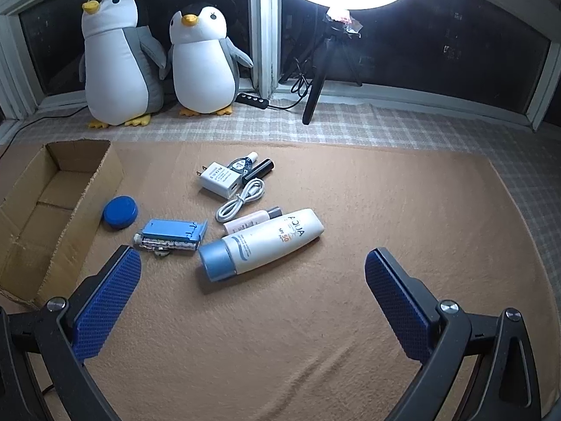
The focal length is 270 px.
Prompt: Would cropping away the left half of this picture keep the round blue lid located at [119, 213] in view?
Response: no

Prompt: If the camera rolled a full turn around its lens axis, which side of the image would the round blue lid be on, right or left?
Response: left

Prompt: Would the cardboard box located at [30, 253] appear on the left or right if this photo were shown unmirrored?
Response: left

